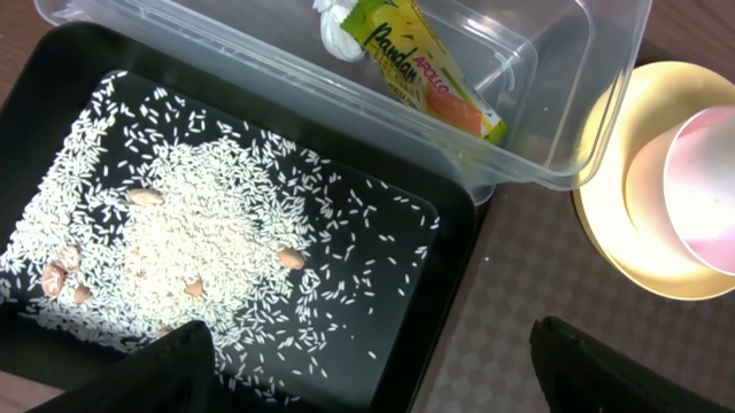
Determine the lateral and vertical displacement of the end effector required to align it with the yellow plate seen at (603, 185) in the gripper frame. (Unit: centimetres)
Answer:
Right: 18.4 cm; down: 4.1 cm.
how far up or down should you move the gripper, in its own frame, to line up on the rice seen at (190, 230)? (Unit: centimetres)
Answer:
Down: 4.9 cm.
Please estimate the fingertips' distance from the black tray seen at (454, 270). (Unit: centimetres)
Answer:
About 16.7 cm.
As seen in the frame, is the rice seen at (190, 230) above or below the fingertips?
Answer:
Above.
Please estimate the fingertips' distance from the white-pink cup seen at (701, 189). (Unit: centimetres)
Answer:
About 31.0 cm.
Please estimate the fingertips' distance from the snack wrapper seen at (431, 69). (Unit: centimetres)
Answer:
About 20.1 cm.
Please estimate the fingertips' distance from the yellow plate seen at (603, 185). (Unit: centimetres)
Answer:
About 27.4 cm.
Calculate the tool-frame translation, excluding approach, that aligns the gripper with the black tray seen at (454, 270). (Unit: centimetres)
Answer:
Right: 5.8 cm; down: 7.7 cm.
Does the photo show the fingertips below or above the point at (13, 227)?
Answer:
Below.
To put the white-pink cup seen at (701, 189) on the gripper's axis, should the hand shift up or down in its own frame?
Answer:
Down.
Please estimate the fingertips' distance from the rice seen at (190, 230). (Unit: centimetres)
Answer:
About 19.0 cm.
